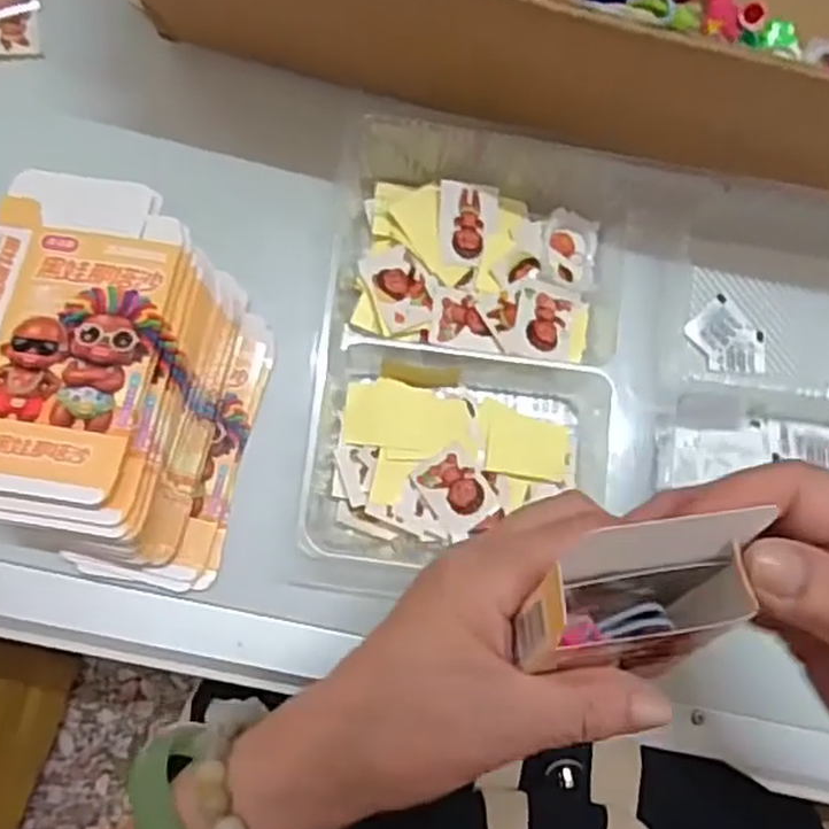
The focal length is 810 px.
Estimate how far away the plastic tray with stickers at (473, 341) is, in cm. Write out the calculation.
Edges: (414, 119), (414, 569)
True size ≈ 21.3 cm
Size in the image = 569 - 119 = 450 px
Depth = focal length · true size / size in the image = 810 · 21.3 / 450 = 38.3 cm
